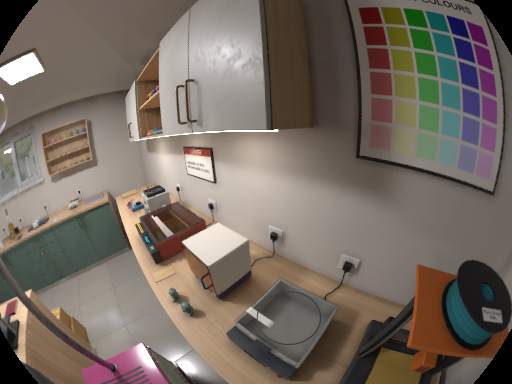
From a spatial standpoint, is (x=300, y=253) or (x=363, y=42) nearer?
(x=363, y=42)

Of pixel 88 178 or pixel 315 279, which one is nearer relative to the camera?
pixel 315 279

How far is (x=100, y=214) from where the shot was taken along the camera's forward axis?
1.656m

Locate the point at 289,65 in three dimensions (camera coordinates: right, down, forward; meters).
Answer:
(0.091, -0.343, 0.381)

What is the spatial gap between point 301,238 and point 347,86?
63.5 cm

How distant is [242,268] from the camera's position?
685 mm

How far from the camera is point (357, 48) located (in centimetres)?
33.3

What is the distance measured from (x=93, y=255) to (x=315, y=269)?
276.6cm

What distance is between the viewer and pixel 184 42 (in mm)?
465

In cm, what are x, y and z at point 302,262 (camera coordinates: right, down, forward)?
(22.9, 34.7, 79.3)

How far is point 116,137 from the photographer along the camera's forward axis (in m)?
2.034

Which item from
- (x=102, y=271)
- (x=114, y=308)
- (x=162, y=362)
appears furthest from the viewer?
(x=102, y=271)

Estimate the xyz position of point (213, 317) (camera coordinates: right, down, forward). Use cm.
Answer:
(-16.7, 49.4, 55.1)

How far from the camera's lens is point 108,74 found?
3.758ft

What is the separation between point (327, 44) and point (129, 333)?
2383mm

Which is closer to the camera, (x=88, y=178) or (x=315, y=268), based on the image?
(x=315, y=268)

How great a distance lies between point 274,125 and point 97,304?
2482 millimetres

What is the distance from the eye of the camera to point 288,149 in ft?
2.140

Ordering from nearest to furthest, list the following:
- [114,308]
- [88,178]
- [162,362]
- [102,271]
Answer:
[162,362] < [114,308] < [102,271] < [88,178]

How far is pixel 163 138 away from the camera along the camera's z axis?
4.879ft

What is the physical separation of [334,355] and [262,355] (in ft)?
0.825

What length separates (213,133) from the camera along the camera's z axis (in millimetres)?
930

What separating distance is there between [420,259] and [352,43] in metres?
0.760
